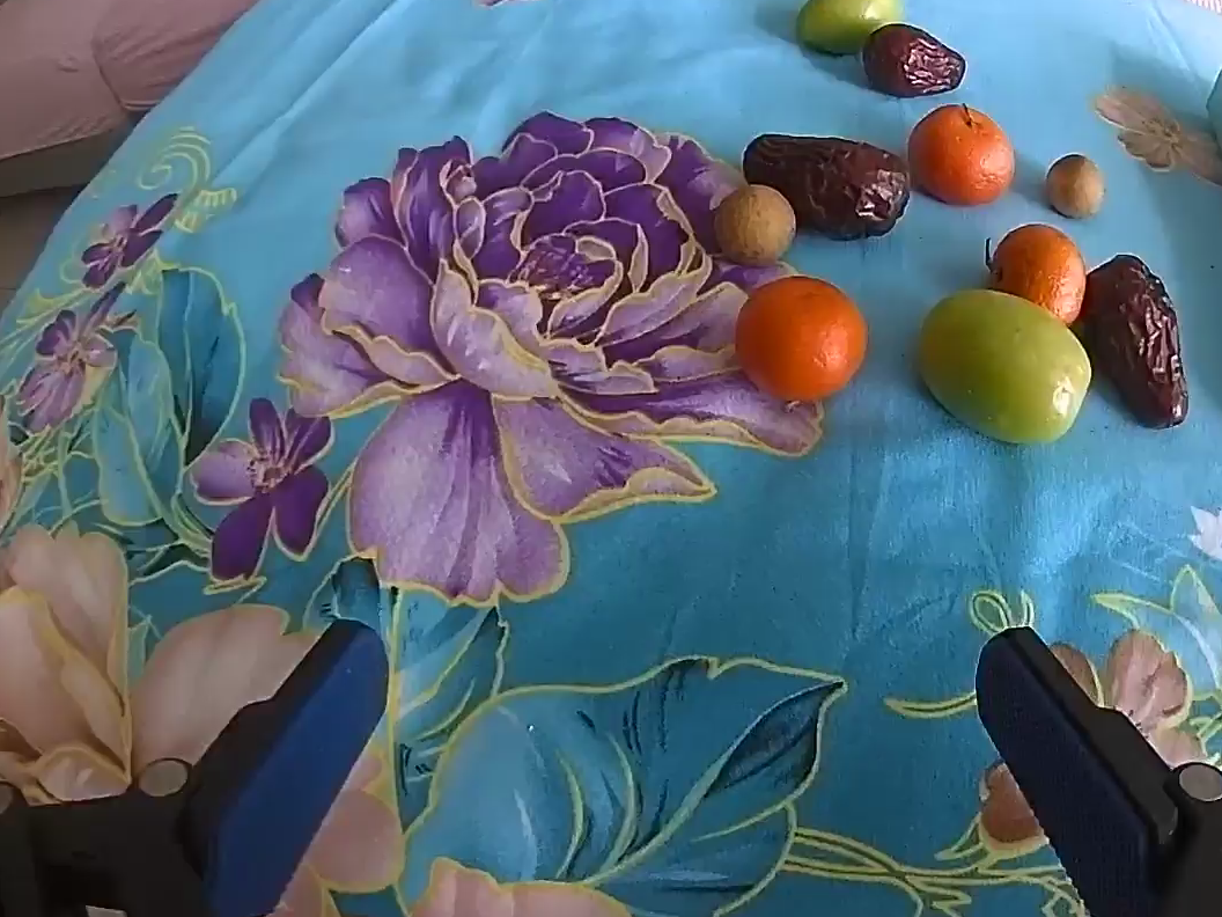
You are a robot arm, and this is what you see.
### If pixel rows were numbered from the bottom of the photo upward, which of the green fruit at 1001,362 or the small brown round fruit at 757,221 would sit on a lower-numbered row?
The green fruit.

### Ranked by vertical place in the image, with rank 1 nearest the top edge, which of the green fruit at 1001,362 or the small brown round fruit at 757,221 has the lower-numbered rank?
The small brown round fruit.

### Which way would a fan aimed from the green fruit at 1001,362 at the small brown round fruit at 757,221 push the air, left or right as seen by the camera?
Left.

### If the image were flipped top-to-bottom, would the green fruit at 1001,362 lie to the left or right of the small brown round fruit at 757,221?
Right.

